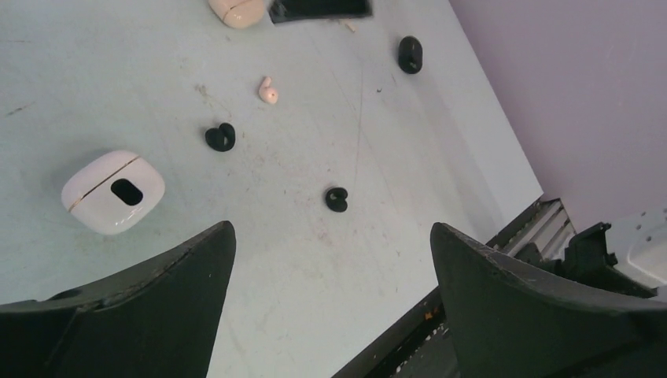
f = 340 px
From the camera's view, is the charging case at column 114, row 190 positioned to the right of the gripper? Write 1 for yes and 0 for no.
0
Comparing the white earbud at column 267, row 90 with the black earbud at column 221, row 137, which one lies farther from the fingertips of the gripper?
white earbud
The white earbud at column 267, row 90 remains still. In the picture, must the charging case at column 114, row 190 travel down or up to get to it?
up
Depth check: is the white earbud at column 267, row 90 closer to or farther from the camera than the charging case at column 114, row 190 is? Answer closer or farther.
farther
